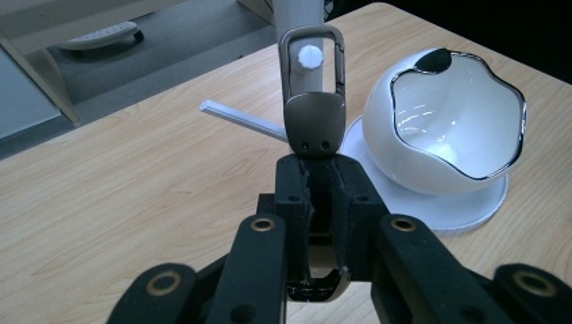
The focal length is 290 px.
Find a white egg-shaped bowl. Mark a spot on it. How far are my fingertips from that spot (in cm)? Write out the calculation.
Where the fingertips would meet: pixel (311, 181), depth ~ 11.4 cm
White egg-shaped bowl: pixel (445, 111), depth ~ 30.3 cm
Ahead = object depth - fingertip depth = 30.3 - 11.4 = 18.9 cm
Right of the fingertips ~ 15.7 cm
Down from the fingertips ~ -6.0 cm
Distance = sqrt(ahead**2 + right**2 + down**2) = sqrt(18.9**2 + 15.7**2 + (-6.0)**2) = 25.3 cm
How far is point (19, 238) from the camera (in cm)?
29.4
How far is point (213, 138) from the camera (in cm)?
36.3
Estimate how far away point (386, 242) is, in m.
0.070
